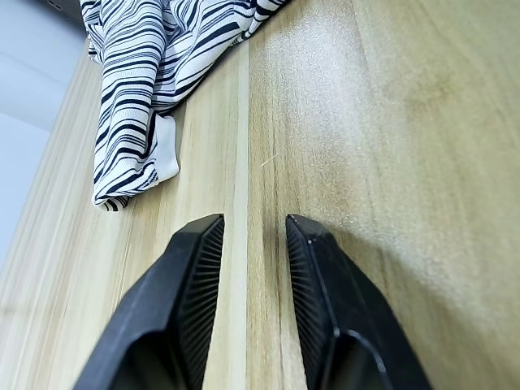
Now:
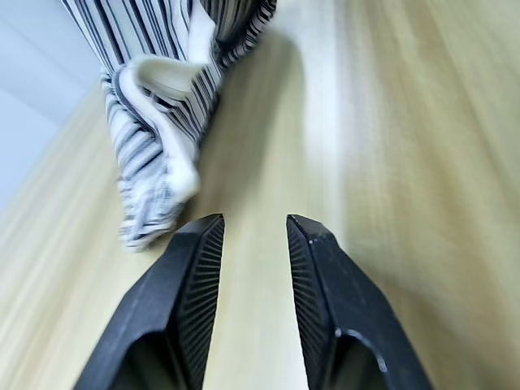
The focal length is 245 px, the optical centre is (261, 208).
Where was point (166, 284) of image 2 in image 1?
on the gripper
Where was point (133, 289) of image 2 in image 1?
on the gripper
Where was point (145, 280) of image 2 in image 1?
on the gripper
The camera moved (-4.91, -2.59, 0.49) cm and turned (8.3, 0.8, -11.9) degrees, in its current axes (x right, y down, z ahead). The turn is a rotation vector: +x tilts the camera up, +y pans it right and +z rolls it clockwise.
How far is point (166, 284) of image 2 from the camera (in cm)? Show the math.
In image 1: it moves with the camera, so can't triangulate
Depth ≈ 5.8 cm
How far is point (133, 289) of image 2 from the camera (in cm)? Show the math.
In image 1: it moves with the camera, so can't triangulate
Depth ≈ 6.1 cm
